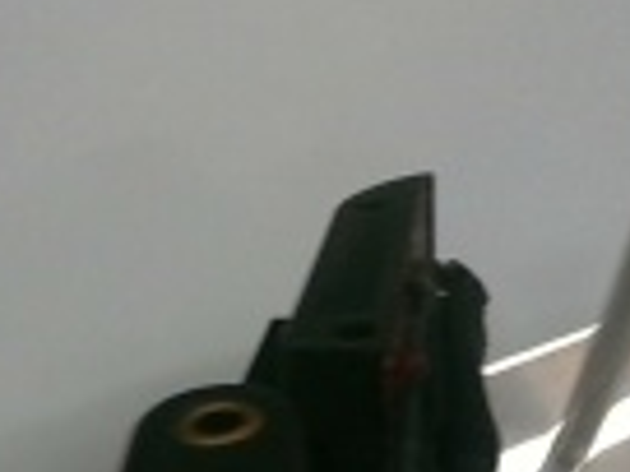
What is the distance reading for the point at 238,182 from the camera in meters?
0.182

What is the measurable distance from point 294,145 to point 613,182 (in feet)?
0.198

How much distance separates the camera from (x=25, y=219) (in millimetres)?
174

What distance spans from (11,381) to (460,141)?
0.089 metres

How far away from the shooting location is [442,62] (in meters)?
0.206

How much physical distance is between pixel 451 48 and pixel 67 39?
0.076m

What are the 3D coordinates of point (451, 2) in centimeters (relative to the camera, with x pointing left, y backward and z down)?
(-3.1, -22.0, -5.2)

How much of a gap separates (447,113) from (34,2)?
0.085 meters

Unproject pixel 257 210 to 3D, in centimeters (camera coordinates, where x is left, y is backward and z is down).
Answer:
(0.9, -17.7, -0.4)

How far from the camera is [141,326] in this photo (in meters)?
0.161

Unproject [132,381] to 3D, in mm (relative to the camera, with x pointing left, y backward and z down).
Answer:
(26, -154, 21)

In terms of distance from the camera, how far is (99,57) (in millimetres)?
202

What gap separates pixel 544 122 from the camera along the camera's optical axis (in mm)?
196

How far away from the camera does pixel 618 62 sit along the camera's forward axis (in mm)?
209

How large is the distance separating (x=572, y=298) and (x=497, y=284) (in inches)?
0.51

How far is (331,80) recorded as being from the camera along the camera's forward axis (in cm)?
20.1

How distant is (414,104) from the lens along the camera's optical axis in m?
0.197
